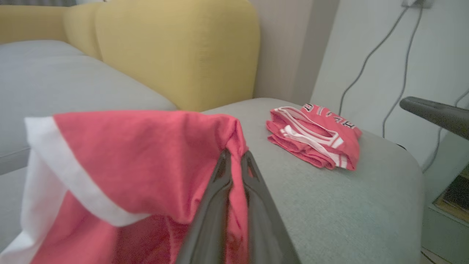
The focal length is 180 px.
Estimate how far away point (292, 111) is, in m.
0.393
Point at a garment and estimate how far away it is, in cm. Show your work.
Position in the image: (313, 132)
Endpoints: (270, 111), (359, 156)
Apparent size = sqrt((359 - 270)**2 + (156 - 111)**2) = 100 px
Real size ~ 17.7 cm
Distance = focal length * real size / apparent size = 180 * 17.7 / 100 = 31.9 cm
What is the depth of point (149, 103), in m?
0.574
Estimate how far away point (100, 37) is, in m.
1.102
